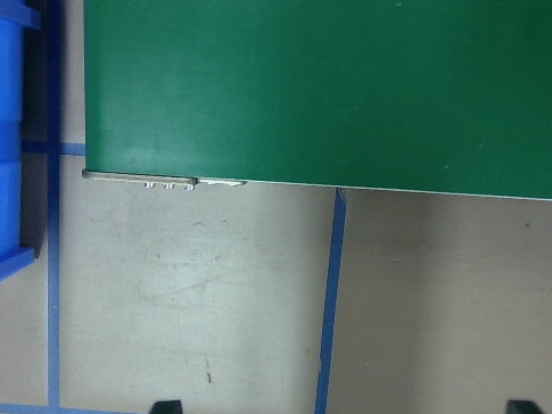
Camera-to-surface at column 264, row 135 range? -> 37.9 centimeters
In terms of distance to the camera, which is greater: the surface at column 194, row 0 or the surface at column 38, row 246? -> The surface at column 38, row 246
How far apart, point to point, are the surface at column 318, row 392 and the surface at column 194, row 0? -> 34.8 centimeters
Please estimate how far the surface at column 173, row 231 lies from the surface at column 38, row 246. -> 11.9 centimeters
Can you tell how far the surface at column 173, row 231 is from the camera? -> 46.6 centimeters
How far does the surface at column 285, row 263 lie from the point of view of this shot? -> 46.5 centimeters
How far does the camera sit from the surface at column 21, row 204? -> 46.9 centimeters
